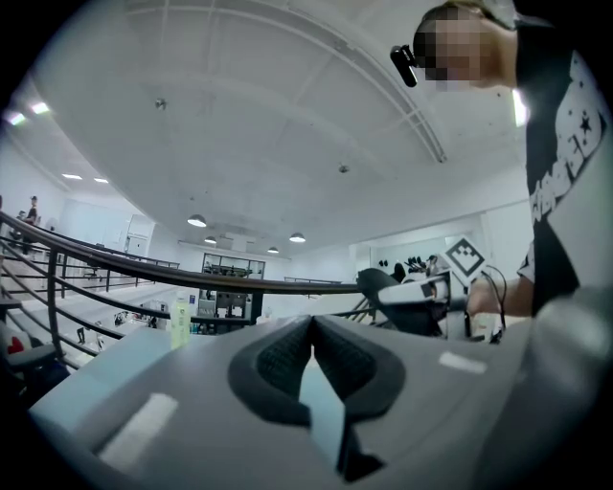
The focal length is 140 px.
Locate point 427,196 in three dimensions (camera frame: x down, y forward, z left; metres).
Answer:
(-1.065, 2.555, -2.574)

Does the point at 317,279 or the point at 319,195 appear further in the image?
the point at 317,279

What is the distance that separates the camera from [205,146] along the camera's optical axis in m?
2.389

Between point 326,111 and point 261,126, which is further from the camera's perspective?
point 261,126

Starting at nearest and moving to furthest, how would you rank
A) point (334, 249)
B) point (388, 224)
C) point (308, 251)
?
point (388, 224)
point (334, 249)
point (308, 251)

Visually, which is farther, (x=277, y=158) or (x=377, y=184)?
(x=377, y=184)

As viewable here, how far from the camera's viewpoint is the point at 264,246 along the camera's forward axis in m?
6.513

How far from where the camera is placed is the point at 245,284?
69.4cm

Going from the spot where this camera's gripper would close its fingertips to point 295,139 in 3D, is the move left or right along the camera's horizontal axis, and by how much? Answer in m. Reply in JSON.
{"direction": "left", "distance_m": 0.288}

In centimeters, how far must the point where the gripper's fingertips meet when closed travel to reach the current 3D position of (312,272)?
578.4

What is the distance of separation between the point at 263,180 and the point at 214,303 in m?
6.780

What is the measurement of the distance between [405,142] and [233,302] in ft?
30.299

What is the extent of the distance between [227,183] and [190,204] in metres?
2.143

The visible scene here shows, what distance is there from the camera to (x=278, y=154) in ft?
9.245

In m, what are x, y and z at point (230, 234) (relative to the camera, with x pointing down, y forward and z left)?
(-0.451, 5.842, 3.480)

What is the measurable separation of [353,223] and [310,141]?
8.507 ft

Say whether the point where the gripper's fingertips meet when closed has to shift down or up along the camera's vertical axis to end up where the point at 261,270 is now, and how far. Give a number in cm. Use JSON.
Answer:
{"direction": "down", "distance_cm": 107.5}

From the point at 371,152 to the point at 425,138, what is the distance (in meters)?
1.103

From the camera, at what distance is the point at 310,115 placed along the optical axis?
1.921m

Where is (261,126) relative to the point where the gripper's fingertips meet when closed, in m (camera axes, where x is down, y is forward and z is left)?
(-2.237, 2.029, 0.906)

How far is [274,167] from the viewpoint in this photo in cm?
321.4

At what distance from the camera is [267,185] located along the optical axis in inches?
151.09

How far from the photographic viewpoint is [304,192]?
412.9 cm

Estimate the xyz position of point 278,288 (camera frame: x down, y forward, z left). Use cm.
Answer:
(24.6, 78.8, 17.9)

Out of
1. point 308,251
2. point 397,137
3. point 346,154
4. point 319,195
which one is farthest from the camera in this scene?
point 308,251

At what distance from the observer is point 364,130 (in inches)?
82.50

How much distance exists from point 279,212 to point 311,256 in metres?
2.228
